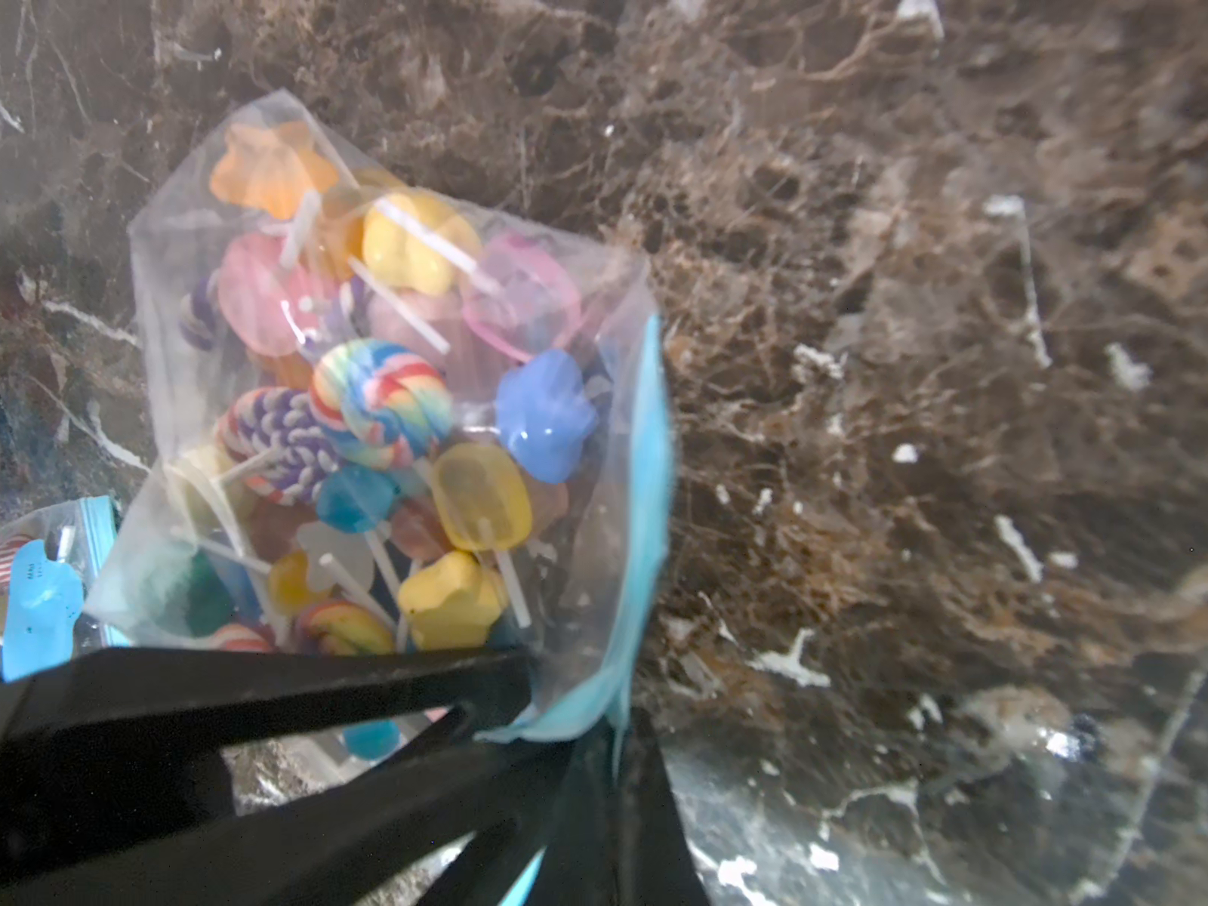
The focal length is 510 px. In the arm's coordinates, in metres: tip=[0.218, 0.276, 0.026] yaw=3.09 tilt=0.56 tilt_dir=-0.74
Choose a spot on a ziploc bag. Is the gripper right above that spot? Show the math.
Ziploc bag: at (16, 624)
Going straight down, the gripper lands at: (649, 694)
Gap right in the image ≈ -0.270 m
Gap up in the image ≈ -0.031 m (measured in the arm's xy plane; from this camera angle, the point appears above the landing spot)
Image right, in the arm's axes = (cos(yaw), sin(yaw)) = (cos(3.09), sin(3.09)) = (-0.999, 0.052)
Image up, in the arm's axes = (-sin(yaw), cos(yaw)) = (-0.052, -0.999)
Move = gap right * image right + gap up * image up = -0.270 * (-0.999, 0.052) + (-0.031) * (-0.052, -0.999) = (0.271, 0.017) m
Goal = tip + move = (0.218, 0.276) + (0.271, 0.017) = (0.489, 0.293) m
Distance to move = sqrt(0.271^2 + 0.017^2) = 0.272 m
Lined up (within 0.02 m)? 0.272 >= 0.02, so no
